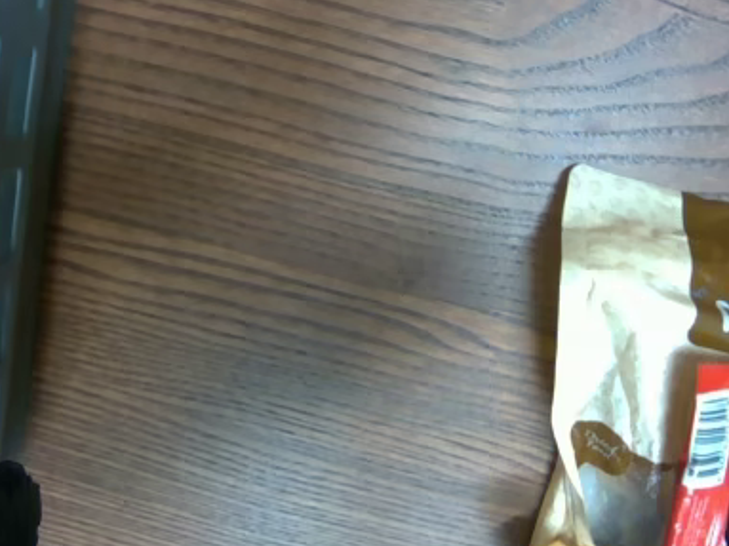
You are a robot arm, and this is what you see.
Relative to the camera, the surface at 204,467 sits at a depth of 26.0 centimeters.
The vector from the surface at 636,61 to the surface at 377,58 has a length of 9.3 centimeters.
The surface at 636,61 sits 22.1 centimeters from the camera.
In this image, the depth of the surface at 377,58 is roughly 22.4 centimeters.
The distance between the lens and the surface at 113,486 is 26.4 centimeters.
The scene depth at the surface at 16,297 is 22.6 centimeters.
The estimated depth of the surface at 678,107 from the camera is 22.4 centimeters.
